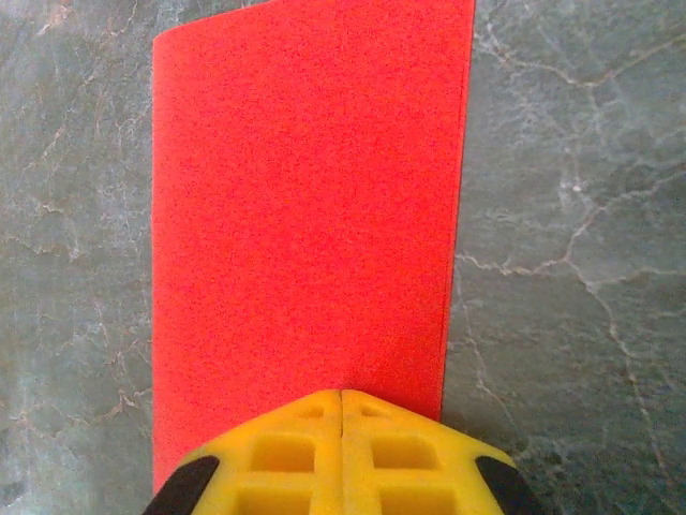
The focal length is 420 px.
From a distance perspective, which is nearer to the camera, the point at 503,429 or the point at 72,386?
the point at 503,429

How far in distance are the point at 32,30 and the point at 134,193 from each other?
0.11m

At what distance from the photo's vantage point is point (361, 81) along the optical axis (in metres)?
0.08

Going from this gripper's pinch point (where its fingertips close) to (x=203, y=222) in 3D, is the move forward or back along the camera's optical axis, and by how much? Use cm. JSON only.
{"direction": "forward", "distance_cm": 2.2}

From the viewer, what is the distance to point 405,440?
7.0 cm

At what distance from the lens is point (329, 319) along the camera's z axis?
9.2 centimetres

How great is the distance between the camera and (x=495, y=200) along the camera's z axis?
7.2 cm

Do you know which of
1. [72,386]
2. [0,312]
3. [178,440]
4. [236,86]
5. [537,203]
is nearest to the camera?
[537,203]

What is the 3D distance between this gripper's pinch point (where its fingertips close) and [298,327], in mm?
22

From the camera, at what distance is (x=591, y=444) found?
0.07 meters

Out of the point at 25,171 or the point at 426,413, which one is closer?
the point at 426,413

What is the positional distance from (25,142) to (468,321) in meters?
0.23

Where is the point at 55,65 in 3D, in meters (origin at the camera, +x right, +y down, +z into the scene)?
(-0.124, -0.080, 0.176)

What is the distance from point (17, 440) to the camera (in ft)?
0.80

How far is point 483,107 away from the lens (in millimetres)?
72

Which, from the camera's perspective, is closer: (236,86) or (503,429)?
(503,429)

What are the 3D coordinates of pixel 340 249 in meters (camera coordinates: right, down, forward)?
(-0.001, -0.001, 0.089)

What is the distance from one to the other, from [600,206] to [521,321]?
0.072ft

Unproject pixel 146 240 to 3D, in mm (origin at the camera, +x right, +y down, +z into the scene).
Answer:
(-68, -4, 141)

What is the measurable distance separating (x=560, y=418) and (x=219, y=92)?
0.10 meters

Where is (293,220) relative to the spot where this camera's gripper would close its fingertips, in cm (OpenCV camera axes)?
(-1.3, -4.3, 0.3)

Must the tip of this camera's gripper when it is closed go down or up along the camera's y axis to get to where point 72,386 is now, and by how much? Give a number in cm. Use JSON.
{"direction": "down", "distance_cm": 2.5}

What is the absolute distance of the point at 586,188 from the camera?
2.51 inches

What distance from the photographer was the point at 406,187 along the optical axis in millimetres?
80

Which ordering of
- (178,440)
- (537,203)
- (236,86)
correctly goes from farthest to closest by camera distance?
(178,440)
(236,86)
(537,203)

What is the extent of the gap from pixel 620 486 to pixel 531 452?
0.01m

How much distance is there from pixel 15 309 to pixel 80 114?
0.13 metres
